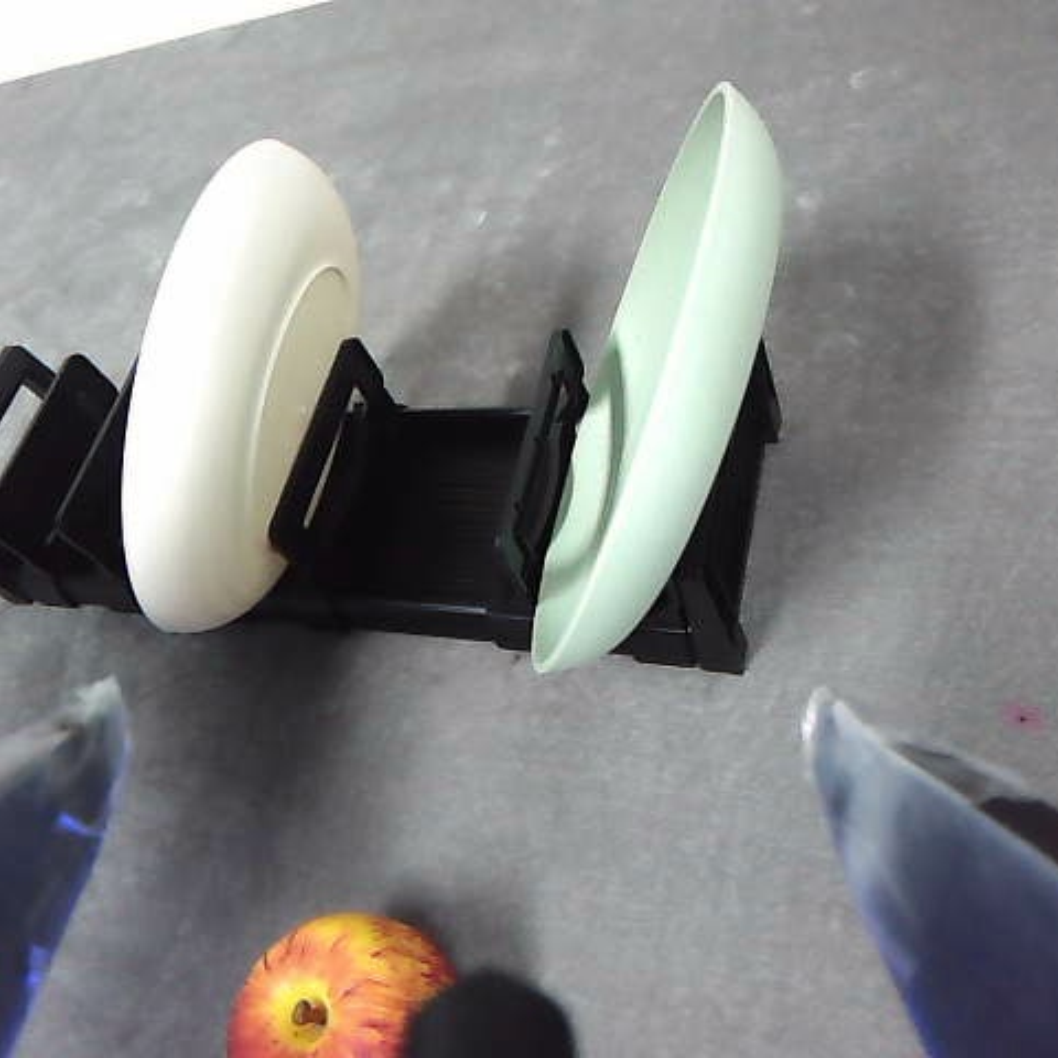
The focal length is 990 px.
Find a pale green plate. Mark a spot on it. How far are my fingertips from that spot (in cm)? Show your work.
Where the fingertips would meet: pixel (472, 717), depth ≈ 13.4 cm
Pale green plate: pixel (677, 364), depth ≈ 24.7 cm
Forward = object depth − fingertip depth = 24.7 − 13.4 = 11.3 cm
Right of the fingertips ≈ 5.1 cm
Down from the fingertips ≈ -6.6 cm
Straight-line distance = √(forward² + right² + down²) = √(11.3² + 5.1² + (-6.6)²) = 14.0 cm
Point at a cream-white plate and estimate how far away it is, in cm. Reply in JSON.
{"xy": [239, 406], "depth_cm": 33.0}
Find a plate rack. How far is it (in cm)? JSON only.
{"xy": [415, 519], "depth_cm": 46.9}
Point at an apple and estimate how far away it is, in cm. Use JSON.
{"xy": [342, 984], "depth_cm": 30.2}
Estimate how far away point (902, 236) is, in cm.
44.7
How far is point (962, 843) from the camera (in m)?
0.100
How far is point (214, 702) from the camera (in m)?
0.461
